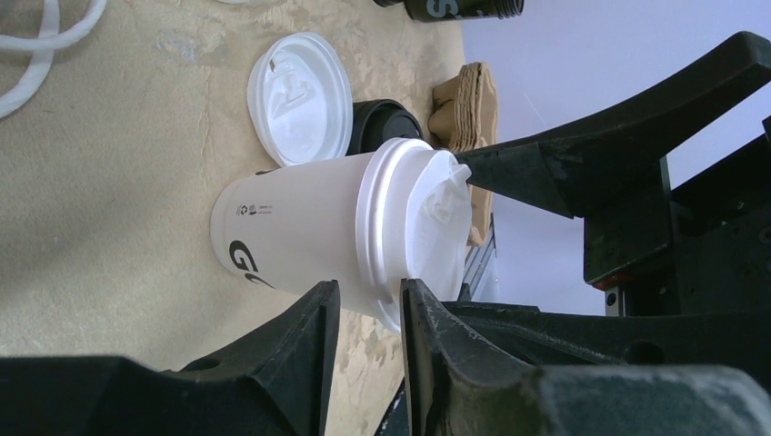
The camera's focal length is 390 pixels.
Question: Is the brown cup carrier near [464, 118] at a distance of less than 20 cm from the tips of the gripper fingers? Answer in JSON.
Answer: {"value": false}

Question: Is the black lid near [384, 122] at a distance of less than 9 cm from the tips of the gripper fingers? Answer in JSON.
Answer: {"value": false}

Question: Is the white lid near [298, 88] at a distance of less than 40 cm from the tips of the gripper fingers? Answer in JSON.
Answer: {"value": true}

